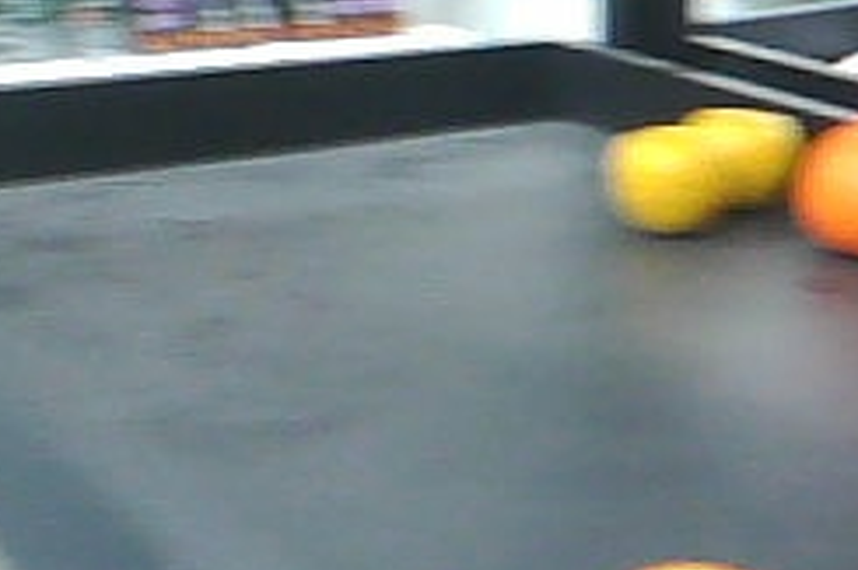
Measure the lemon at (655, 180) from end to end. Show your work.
Actual span ≈ 8.4 cm
Edges: (604, 180), (723, 180)
Span in the image = 723 - 604 = 119 px
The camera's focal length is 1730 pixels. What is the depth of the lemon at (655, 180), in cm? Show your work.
Depth = focal length * actual span / span in the image = 1730 * 8.4 / 119 = 122.1 cm
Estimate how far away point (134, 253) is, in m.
1.148
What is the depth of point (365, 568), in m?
0.748
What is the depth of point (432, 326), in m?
1.035
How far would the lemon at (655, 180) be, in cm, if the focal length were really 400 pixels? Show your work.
Depth = focal length * actual span / span in the image = 400 * 8.4 / 119 = 28.2 cm
